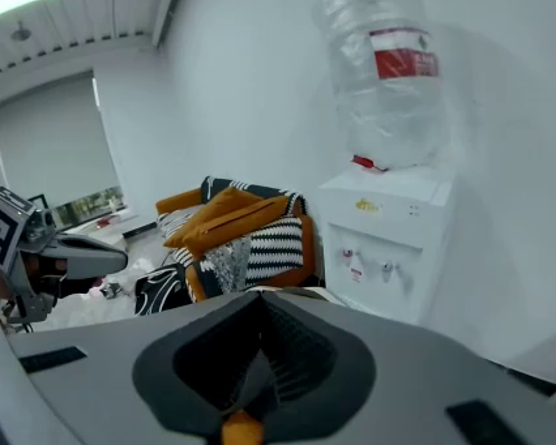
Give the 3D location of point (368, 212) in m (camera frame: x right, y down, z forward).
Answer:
(0.195, -0.019, 0.408)

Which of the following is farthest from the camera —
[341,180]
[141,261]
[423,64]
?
[141,261]

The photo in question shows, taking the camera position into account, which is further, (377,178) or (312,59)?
(312,59)

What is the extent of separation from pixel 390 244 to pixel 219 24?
159.9 centimetres

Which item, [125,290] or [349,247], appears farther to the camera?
[125,290]

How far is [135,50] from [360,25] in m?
3.28

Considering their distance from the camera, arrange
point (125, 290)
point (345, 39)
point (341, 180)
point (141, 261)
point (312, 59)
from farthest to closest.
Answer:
point (141, 261)
point (125, 290)
point (312, 59)
point (341, 180)
point (345, 39)

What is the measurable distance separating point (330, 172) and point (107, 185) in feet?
9.76

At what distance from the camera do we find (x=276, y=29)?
2.179 feet

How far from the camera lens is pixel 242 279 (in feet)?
2.60

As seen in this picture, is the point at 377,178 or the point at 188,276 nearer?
the point at 377,178

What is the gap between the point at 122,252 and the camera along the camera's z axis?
20.7 cm

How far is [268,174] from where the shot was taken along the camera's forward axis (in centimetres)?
118.3

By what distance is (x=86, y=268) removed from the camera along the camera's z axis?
0.17m

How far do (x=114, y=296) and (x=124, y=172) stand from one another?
1.70 metres

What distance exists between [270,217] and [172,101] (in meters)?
2.45

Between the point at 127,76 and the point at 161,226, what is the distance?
86.48 inches

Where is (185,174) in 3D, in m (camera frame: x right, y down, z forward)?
(-1.316, -0.671, 2.564)

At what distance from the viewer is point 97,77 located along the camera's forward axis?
61.15 inches

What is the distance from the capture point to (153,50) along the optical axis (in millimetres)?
1837

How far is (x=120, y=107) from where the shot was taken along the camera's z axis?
187.1 centimetres

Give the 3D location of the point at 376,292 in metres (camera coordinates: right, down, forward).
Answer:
(0.269, 0.197, 0.511)

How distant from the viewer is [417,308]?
40.7 cm
